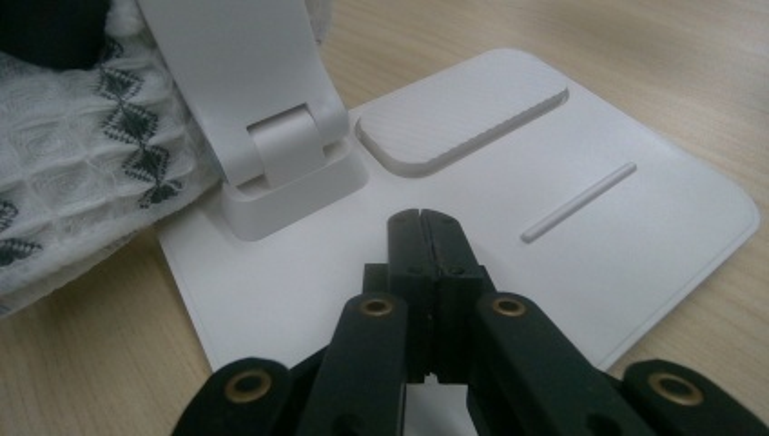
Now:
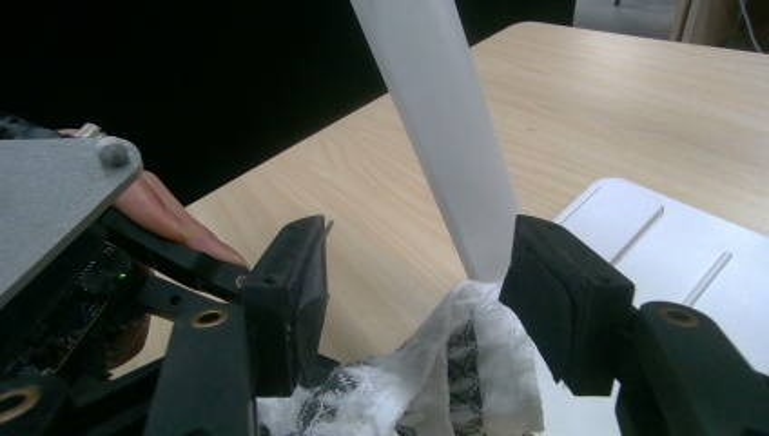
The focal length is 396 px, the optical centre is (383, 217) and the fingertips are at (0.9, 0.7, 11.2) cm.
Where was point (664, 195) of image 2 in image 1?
[569, 76]
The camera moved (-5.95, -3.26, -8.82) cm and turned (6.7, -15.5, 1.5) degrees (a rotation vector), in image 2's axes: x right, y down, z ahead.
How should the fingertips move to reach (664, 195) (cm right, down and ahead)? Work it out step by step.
Match in image 1: (569, 76)
Lens distortion: small
Corrected for the turn = (569, 76) rotated by (-6.7, 15.5, -1.5) degrees = (708, 99)
Disparity in y = 99 − 195 = -96 px
Pixels from centre = 99 − 217 = -118 px
Depth = (focal length × move down − pixels from centre × move ahead) / disparity = (396 × (-3.26) − (-118) × (-8.82)) / (-96) = (-1290.96 − 1040.76) / (-96) = -2331.72 / (-96) = 24.3 cm
Right of the camera ≈ 17.4 cm
Down from the camera ≈ -1.4 cm
From the fingertips = (right, down, depth) − fingertips = (17.4, -1.4, 24.3) − (0.9, 0.7, 11.2) = (16.5, -2.1, 13.1) cm
Between the fingers? no
